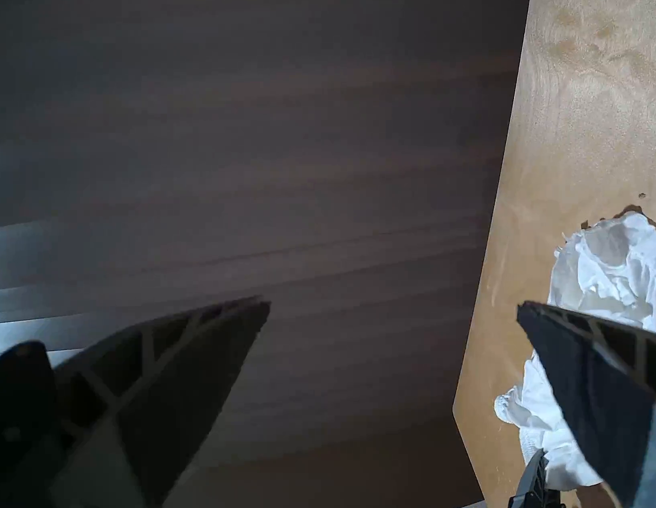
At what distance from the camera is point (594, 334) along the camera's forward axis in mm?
79

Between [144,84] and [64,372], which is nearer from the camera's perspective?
[64,372]

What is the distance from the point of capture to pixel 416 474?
198.5 centimetres

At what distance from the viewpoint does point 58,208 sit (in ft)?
3.31

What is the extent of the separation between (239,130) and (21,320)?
3.429ft

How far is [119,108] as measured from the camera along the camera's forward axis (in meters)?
0.84

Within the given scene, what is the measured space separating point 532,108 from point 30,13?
925 millimetres

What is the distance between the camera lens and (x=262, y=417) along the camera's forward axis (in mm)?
1871

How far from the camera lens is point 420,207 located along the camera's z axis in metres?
1.13

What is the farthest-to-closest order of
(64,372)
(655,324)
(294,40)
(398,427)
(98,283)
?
(398,427)
(98,283)
(294,40)
(655,324)
(64,372)

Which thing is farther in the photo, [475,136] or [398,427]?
[398,427]

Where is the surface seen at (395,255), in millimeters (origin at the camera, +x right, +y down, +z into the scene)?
(210, 10, 1257)

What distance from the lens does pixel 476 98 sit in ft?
2.97

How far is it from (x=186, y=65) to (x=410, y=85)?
49.8 cm

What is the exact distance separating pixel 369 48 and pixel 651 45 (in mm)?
695

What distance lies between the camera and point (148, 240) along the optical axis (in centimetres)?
110.8

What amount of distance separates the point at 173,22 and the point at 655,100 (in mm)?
819

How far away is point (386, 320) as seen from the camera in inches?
58.78

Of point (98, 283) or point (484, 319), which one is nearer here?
point (484, 319)

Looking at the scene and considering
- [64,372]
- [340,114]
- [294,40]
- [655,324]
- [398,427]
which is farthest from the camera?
[398,427]

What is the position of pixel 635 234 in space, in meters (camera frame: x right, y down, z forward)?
(0.223, -0.009, 0.246)

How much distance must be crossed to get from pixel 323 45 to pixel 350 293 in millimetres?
825

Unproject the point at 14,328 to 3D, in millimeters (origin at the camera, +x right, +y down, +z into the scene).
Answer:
(-1085, 277, 1318)
